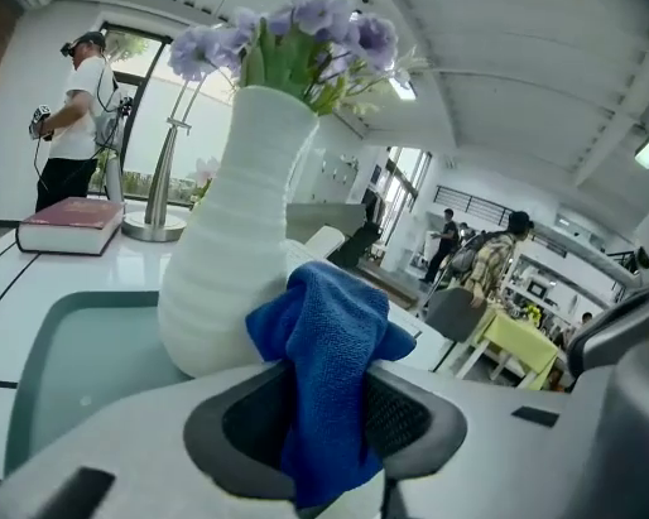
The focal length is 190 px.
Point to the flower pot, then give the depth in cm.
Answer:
(227, 250), 10.2 cm

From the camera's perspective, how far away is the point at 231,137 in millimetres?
97

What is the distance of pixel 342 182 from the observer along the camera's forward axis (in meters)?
3.328

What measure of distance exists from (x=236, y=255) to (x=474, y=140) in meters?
3.836

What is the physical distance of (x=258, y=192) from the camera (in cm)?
10.5

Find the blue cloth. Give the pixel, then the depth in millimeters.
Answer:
(325, 364), 79 millimeters

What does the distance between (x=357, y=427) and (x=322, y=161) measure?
3.254 m

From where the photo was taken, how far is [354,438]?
0.244ft

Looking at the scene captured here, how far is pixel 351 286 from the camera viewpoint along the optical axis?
0.359ft

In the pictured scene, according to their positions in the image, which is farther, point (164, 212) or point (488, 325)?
point (488, 325)

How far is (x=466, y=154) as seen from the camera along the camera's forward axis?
2.464m

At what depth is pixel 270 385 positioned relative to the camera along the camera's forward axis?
70mm

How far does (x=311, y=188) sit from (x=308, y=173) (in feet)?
0.940

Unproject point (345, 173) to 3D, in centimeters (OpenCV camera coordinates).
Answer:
(37.7, -155.7, 328.7)

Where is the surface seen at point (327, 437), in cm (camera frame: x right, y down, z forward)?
(0.2, 8.8, 7.3)

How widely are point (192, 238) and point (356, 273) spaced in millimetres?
3081

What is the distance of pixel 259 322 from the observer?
0.100 metres

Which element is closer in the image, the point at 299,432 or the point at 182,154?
the point at 299,432

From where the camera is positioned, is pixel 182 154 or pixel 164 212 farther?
pixel 182 154
